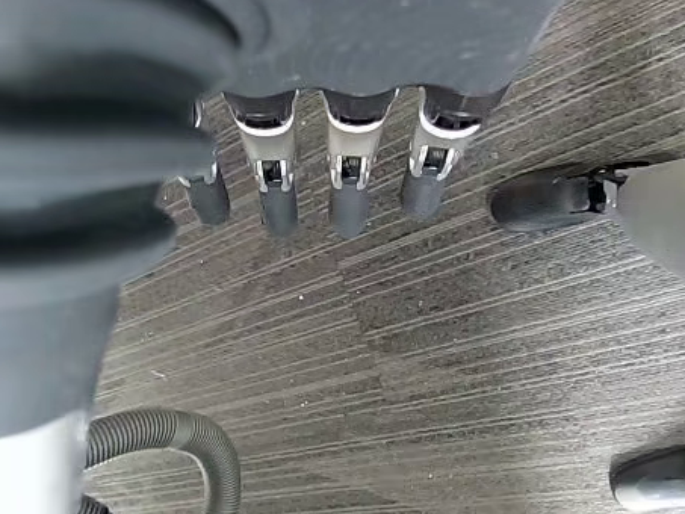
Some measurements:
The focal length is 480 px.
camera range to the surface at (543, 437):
59 centimeters.
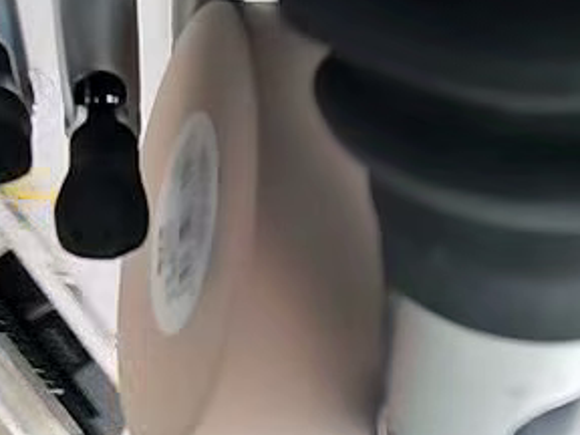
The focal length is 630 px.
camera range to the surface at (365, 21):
6 centimeters.
